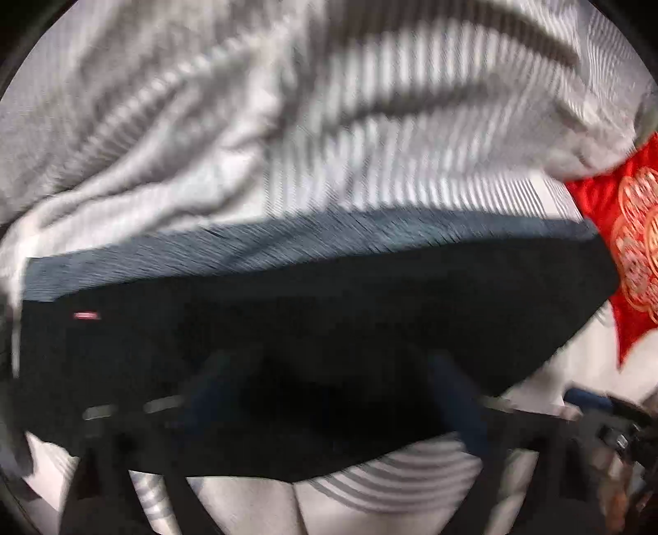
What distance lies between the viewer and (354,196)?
0.211 m

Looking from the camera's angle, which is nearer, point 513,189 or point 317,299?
point 317,299

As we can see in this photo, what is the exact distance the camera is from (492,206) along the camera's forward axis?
232 millimetres

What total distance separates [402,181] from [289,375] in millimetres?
194

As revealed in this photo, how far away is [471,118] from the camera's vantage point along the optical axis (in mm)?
198

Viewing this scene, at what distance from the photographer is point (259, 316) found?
0.171 meters

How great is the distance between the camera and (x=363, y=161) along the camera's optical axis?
0.209 metres

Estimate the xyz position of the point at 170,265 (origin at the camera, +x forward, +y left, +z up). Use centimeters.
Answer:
(16.9, 12.2, 1.2)

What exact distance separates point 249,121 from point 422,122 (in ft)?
0.521

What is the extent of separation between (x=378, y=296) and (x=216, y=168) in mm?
170

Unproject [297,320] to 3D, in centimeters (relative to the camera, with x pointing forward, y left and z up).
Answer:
(17.4, 2.1, -2.8)

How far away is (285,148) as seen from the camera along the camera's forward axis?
196mm

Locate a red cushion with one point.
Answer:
(625, 255)

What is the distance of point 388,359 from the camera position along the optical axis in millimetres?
170

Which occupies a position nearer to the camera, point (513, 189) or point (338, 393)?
point (338, 393)

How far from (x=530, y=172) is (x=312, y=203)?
35.4 centimetres

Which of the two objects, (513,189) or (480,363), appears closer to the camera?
(480,363)

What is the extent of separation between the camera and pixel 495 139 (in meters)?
0.219
